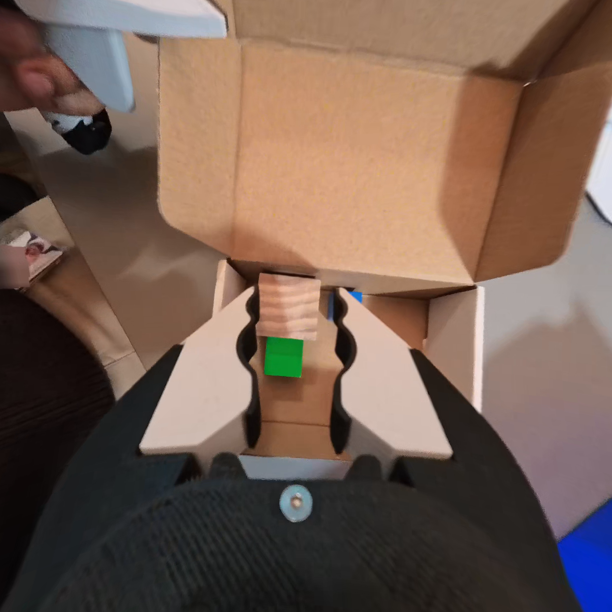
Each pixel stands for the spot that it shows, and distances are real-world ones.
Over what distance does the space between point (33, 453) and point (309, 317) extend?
0.20 metres

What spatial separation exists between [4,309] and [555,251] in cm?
35.6

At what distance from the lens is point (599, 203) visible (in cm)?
23.9

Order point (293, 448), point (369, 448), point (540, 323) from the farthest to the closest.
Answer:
point (540, 323), point (293, 448), point (369, 448)

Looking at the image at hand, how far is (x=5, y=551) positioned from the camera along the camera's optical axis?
0.504ft

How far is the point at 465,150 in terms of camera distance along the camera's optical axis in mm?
148

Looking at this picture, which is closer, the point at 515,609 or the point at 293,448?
the point at 515,609

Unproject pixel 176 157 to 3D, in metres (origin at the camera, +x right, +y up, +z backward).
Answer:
(-0.056, 0.062, -0.117)

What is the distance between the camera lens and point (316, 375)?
8.07 inches

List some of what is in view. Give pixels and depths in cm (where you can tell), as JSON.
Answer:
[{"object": "blue cube", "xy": [359, 297]}, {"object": "blue bin", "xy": [594, 570], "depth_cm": 18.0}, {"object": "plain wooden cube", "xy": [287, 306], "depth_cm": 16.3}, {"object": "green cube", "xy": [284, 358], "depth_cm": 17.8}, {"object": "open cardboard mailer box", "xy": [324, 163], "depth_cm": 14.6}]

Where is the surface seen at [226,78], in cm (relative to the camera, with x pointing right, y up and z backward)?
(-3.7, 10.3, -12.7)

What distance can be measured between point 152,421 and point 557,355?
286mm

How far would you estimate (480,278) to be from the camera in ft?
0.52

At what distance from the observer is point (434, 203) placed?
15.2cm

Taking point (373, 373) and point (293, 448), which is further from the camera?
point (293, 448)

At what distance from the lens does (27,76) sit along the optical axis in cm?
13.2

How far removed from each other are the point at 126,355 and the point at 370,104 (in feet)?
0.90

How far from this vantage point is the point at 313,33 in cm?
13.0
